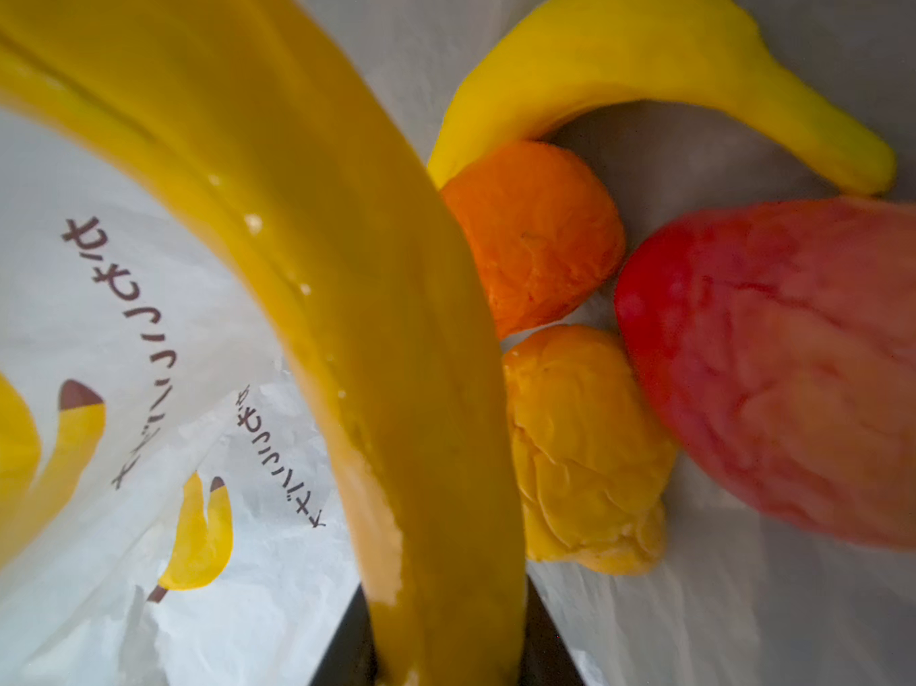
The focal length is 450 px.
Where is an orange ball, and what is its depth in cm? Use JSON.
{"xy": [534, 209], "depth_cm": 11.7}
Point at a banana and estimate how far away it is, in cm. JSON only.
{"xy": [637, 36], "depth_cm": 9.6}
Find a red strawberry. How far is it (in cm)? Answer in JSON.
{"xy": [844, 335], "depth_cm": 6.7}
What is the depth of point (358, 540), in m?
0.07
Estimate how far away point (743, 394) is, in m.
0.08
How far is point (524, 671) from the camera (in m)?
0.07
